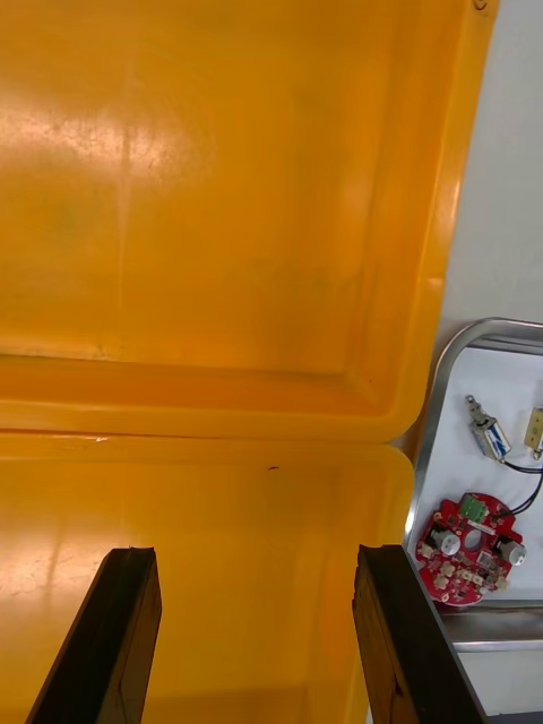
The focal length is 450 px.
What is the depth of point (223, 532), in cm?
31.6
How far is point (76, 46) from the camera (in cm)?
23.4
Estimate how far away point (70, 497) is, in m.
0.291
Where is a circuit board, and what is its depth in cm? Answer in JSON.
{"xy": [480, 561], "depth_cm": 34.5}
